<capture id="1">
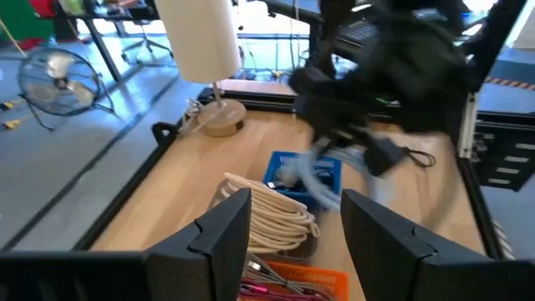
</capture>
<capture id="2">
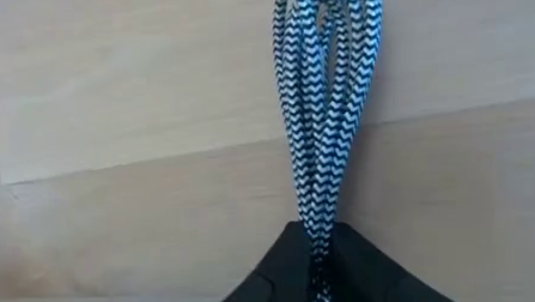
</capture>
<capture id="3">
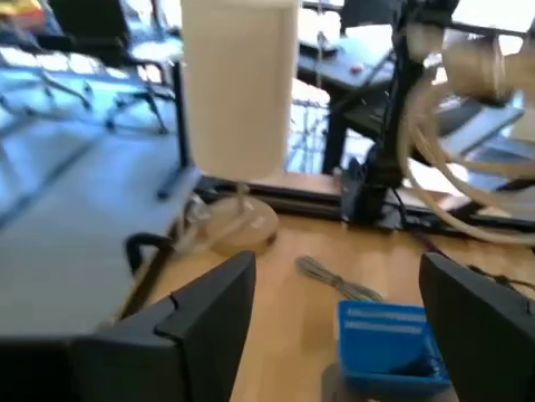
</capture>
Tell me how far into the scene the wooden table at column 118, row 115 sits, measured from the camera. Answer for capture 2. The image puts the wooden table at column 118, row 115 at a depth of 15 centimeters.
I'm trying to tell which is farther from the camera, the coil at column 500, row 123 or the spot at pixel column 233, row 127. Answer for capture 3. Between the coil at column 500, row 123 and the spot at pixel column 233, row 127, the one lying at greater depth is the coil at column 500, row 123.
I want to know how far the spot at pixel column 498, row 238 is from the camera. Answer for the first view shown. The spot at pixel column 498, row 238 has a depth from the camera of 48 centimeters.
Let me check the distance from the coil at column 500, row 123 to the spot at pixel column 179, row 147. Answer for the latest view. The estimated distance from the spot at pixel column 179, row 147 to the coil at column 500, row 123 is 216 centimeters.
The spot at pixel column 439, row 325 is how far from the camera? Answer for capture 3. Along the camera's viewing axis, the spot at pixel column 439, row 325 is 9 centimeters out.
